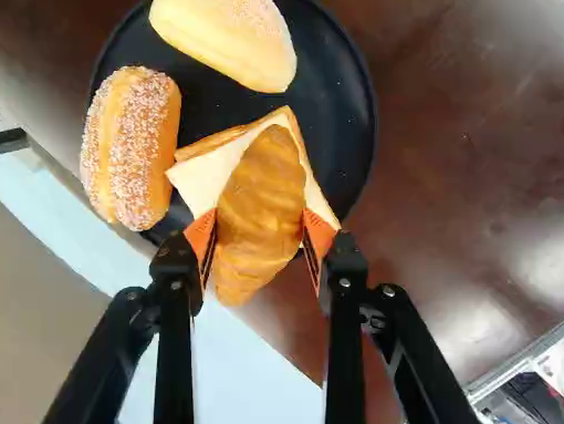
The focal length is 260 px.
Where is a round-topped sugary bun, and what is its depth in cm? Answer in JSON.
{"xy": [210, 12], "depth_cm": 16.9}
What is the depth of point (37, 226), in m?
1.14
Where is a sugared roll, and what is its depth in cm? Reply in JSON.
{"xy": [129, 141], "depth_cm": 19.1}
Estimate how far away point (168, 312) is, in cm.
11.2
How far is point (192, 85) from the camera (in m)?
0.24
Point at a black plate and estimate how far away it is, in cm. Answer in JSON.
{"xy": [329, 95], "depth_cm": 21.9}
